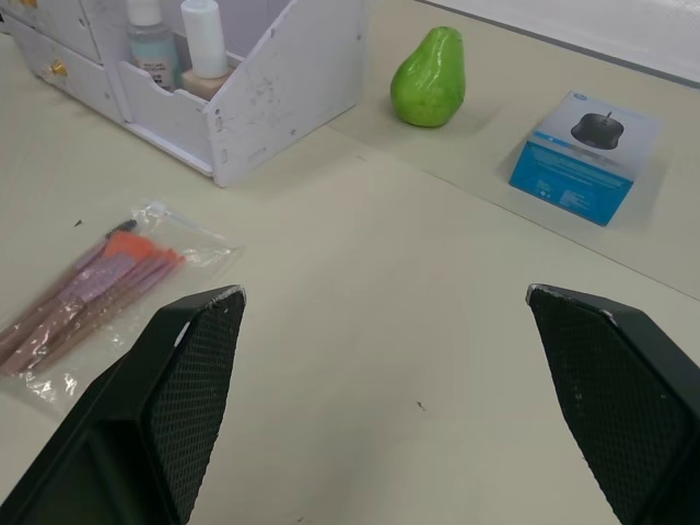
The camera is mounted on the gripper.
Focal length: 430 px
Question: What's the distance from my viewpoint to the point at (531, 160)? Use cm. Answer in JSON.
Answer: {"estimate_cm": 33.9}

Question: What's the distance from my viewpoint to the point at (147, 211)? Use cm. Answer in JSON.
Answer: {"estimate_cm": 30.9}

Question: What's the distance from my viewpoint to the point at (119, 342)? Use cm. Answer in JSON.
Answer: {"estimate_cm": 23.6}

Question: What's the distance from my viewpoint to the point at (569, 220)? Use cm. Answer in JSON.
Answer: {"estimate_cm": 34.1}

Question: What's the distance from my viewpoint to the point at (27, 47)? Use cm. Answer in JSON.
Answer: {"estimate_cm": 38.0}

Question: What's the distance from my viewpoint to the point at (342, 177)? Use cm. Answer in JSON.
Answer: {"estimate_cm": 35.5}

